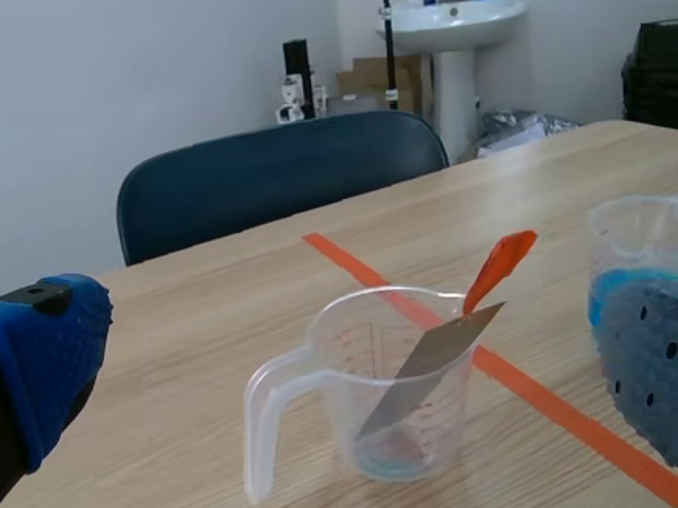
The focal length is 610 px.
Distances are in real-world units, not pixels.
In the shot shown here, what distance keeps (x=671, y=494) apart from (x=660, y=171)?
19.90 inches

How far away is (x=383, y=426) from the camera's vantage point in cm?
31.0

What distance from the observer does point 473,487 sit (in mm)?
339

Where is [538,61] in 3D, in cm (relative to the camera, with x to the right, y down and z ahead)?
(79.1, -76.4, 257.0)

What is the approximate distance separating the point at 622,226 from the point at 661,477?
194 millimetres

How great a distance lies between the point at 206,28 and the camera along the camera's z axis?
5.737ft

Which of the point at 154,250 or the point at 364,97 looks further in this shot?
the point at 364,97

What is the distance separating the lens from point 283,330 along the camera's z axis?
50.4 centimetres

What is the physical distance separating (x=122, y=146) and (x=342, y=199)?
85.5cm

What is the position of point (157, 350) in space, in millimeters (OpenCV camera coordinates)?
(-150, 79, 491)

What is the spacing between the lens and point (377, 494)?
339mm

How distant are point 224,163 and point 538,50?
2.123 m

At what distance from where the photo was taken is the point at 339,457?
366 mm

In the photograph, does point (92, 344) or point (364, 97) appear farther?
point (364, 97)

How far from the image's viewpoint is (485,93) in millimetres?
2614

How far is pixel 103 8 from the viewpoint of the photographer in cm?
138.4

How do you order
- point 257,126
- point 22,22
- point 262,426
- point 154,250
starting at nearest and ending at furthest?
point 262,426
point 154,250
point 22,22
point 257,126

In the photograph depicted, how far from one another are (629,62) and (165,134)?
1.707 meters

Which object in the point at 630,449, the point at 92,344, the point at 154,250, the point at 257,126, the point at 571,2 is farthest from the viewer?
the point at 571,2

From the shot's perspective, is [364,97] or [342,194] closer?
[342,194]

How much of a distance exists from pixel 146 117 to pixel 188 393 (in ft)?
4.042

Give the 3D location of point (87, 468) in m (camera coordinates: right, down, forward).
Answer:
(-0.162, 0.138, 0.373)

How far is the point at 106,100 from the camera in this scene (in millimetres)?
1405
